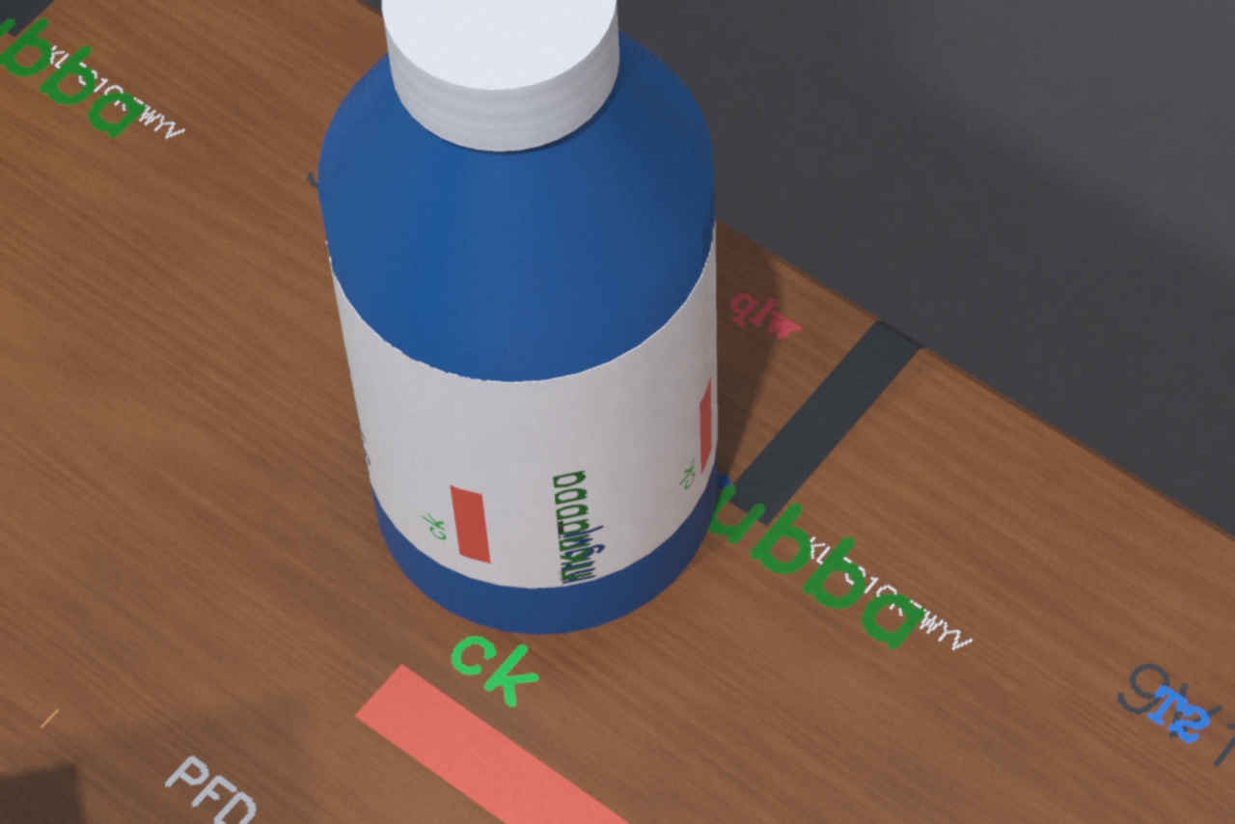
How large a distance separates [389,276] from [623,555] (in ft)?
0.245

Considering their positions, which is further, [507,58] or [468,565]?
[468,565]

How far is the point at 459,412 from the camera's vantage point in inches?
18.48

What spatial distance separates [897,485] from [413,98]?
13.2 centimetres

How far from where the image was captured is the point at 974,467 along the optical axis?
53.5 centimetres

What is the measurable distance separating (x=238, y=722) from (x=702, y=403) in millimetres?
87

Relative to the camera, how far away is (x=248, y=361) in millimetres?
550

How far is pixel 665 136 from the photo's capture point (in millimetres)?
453

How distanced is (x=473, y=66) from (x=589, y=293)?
1.52 inches

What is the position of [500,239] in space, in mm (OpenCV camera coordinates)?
(-15, -23, 444)

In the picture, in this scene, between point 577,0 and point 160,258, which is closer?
point 577,0

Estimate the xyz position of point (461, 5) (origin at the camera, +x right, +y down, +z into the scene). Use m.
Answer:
(-0.020, -0.052, 0.432)

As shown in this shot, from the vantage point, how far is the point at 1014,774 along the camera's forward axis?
50.7 centimetres

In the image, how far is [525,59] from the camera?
427 mm

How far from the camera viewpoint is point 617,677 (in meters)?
0.517

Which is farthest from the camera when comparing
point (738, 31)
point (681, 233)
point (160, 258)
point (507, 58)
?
point (738, 31)

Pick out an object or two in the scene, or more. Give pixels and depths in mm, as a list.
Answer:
- bottle (528,308): 448 mm

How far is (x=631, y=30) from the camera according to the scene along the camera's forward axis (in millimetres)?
1035
